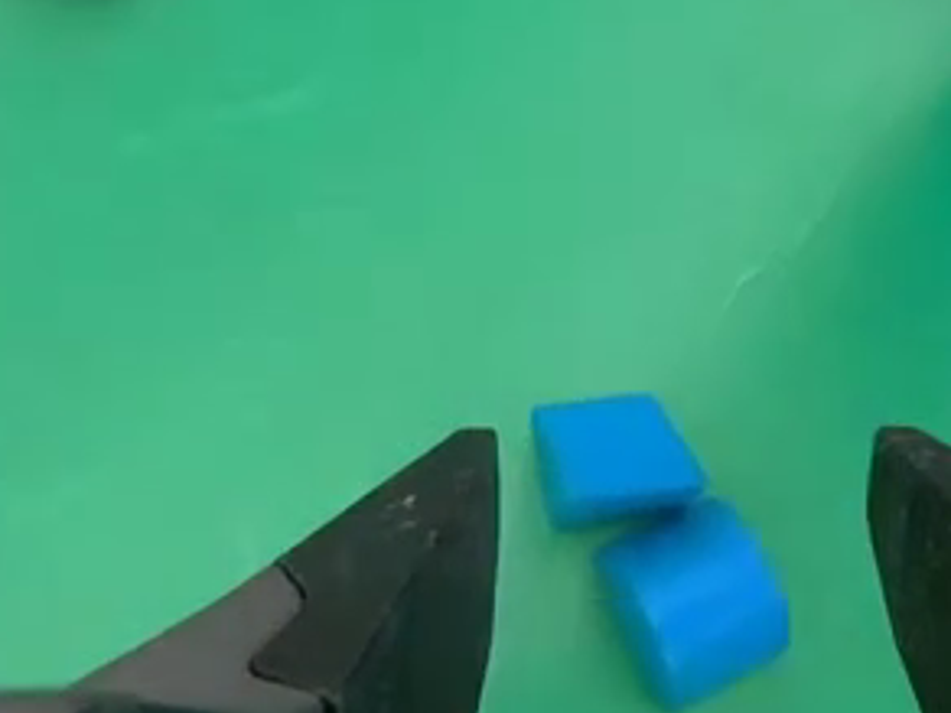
With fingers that open to 8 cm, is the small blue block located at (698, 603) too wide for the gripper to close around it? Format: JSON Answer: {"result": false}
The camera is staying still. Which way should the small blue block located at (698, 603) move so it's centred from side to side in the photo? Format: JSON Answer: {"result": "left"}
